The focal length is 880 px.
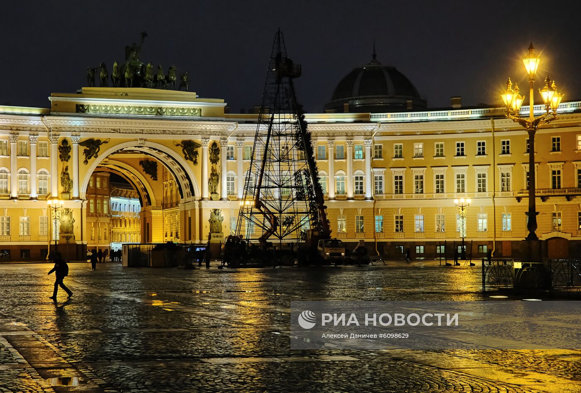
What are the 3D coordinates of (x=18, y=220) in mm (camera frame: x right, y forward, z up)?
(-22094, 71188, -1921)

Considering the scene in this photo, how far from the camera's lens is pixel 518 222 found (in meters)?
73.8

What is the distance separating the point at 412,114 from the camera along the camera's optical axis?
76812 mm

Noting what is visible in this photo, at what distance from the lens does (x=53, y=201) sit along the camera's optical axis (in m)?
69.8

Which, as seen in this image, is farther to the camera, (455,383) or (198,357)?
(198,357)

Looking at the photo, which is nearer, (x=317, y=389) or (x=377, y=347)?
(x=317, y=389)

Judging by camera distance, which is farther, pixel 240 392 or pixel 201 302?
pixel 201 302

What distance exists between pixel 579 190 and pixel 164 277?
4257 centimetres

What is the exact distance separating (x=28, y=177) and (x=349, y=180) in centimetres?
2707

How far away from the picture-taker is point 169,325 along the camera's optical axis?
17656 mm

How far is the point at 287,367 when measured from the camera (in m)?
12.1

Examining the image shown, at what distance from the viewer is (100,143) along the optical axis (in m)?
73.4

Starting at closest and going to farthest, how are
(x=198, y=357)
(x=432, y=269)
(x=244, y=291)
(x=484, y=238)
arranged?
(x=198, y=357) → (x=244, y=291) → (x=432, y=269) → (x=484, y=238)

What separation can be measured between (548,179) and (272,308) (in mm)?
55829

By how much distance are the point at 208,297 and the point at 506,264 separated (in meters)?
10.1

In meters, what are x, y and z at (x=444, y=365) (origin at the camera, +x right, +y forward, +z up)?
(2.14, 12.16, -2.35)

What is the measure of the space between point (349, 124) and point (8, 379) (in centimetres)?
6648

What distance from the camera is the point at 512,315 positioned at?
1894 cm

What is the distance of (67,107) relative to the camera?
72.2 metres

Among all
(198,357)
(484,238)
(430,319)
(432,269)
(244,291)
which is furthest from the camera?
(484,238)

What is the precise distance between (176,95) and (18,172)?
1465 cm

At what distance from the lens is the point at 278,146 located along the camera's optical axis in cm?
7612

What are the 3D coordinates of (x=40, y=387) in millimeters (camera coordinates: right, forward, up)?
(-3094, 10828, -2358)
